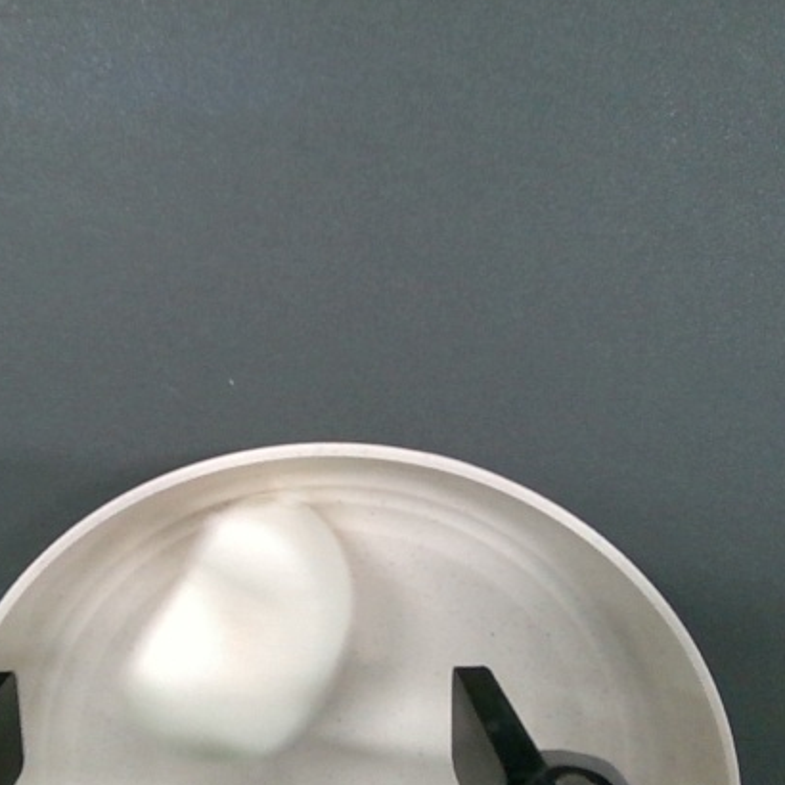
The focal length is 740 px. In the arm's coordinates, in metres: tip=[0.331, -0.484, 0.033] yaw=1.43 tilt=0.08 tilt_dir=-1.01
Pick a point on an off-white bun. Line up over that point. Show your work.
Off-white bun: at (242, 630)
Going straight down, the gripper lands at: (252, 662)
Offset right in the image ≈ -0.002 m
Offset up in the image ≈ 0.009 m
Image right, in the arm's axes = (cos(yaw), sin(yaw)) = (cos(1.43), sin(1.43)) = (0.140, 0.990)
Image up, in the arm's axes = (-sin(yaw), cos(yaw)) = (-0.990, 0.140)
Move = offset right × image right + offset up × image up = -0.002 × (0.140, 0.990) + 0.009 × (-0.990, 0.140) = (-0.009, -0.001) m
Goal = tip + move = (0.331, -0.484) + (-0.009, -0.001) = (0.322, -0.485) m
Distance to move = √((-0.009)² + (-0.001)²) = 0.009 m
Lined up before moving (within 0.02 m)? 0.009 < 0.02, so yes
